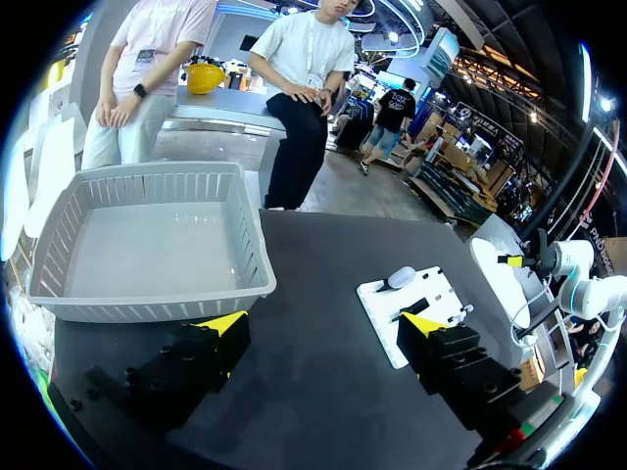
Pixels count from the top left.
How far from the surface at x=384, y=386 is the surface at x=361, y=219? Reply in plain English. -> As the crow flies, the surface at x=361, y=219 to the surface at x=384, y=386 is 36.6 cm.
Depth reading at the surface at x=246, y=102? Reply in plain English. -> Seen from the camera, the surface at x=246, y=102 lies at a depth of 84.9 cm.
Which one is more in the foreground, the surface at x=264, y=112 or the surface at x=162, y=298? Reply in plain English. -> In this photo, of the surface at x=264, y=112 and the surface at x=162, y=298, the one closer to the camera is the surface at x=162, y=298.
Quick one: depth of the surface at x=361, y=219? Reply in plain English. -> The distance from the camera to the surface at x=361, y=219 is 48.9 cm.
camera to the surface at x=384, y=386 distance pls
Reply in plain English. -> The surface at x=384, y=386 sits 22.1 cm from the camera.
Report the depth value at the surface at x=332, y=361. Reply in plain English. -> The surface at x=332, y=361 is at a depth of 22.4 cm.
How far into the scene is the surface at x=391, y=186, counting from the camera? Reply in plain English. -> The image puts the surface at x=391, y=186 at a depth of 265.5 cm.
